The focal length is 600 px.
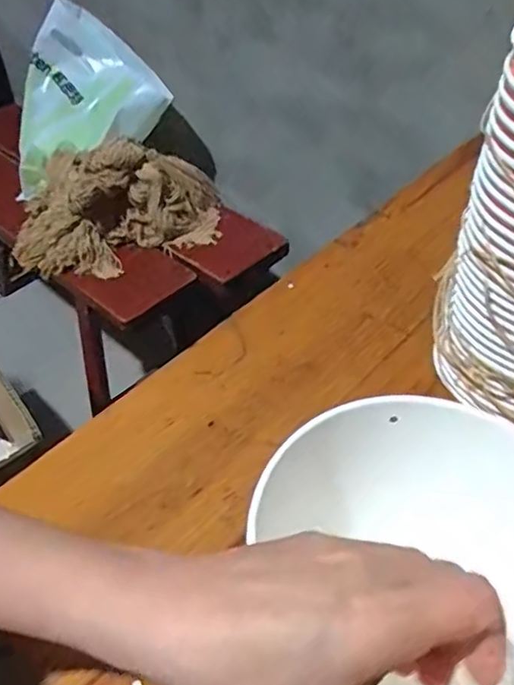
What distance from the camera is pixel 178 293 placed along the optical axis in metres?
0.991

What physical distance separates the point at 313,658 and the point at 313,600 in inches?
0.73

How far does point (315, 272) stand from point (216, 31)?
706mm

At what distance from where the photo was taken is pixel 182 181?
3.395 ft

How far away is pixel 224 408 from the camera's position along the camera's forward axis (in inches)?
20.48

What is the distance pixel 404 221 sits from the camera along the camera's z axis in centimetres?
69.4

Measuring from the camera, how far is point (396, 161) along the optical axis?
1.037 metres

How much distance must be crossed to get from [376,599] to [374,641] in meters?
0.014

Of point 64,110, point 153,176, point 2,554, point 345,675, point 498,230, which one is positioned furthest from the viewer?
point 64,110

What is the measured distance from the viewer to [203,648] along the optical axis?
8.42 inches

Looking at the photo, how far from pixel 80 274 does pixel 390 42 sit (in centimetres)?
61.0

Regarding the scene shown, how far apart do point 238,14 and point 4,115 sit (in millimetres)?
661

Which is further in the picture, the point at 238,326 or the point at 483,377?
the point at 238,326

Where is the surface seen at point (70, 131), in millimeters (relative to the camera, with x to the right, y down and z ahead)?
(-359, -407, 1123)

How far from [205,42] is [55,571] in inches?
44.03

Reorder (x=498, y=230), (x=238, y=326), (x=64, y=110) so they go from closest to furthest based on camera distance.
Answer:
(x=498, y=230), (x=238, y=326), (x=64, y=110)

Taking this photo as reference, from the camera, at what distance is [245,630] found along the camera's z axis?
0.213 m

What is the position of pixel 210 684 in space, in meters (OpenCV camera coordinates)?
(-0.017, 0.122, 0.212)

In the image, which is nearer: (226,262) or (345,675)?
(345,675)

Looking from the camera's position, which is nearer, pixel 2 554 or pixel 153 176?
pixel 2 554

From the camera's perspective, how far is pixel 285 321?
0.596 meters

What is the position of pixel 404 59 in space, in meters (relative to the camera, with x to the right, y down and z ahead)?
(0.219, -0.424, 0.917)

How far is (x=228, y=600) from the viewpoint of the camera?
22.0 centimetres
